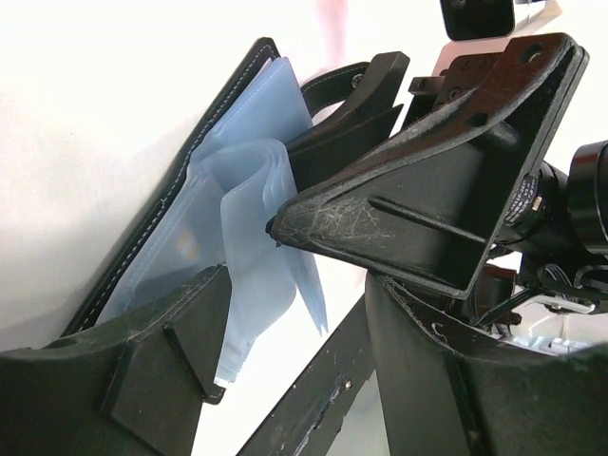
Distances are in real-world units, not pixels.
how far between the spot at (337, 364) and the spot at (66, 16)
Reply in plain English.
Straight-line distance, the spot at (337, 364) to the spot at (66, 16): 13.0 inches.
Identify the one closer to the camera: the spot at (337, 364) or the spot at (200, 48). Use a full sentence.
When the spot at (337, 364) and the spot at (200, 48) are compared by distance to the camera, the closer is the spot at (200, 48).
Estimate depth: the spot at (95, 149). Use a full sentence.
The spot at (95, 149) appears at a camera distance of 4.6 inches.
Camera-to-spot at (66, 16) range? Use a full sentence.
In this image, the depth of the spot at (66, 16) is roughly 4.1 inches.
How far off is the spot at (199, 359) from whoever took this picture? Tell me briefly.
The depth of the spot at (199, 359) is 4.3 inches.
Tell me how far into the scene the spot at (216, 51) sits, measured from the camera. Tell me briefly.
The spot at (216, 51) is at a depth of 6.0 inches.
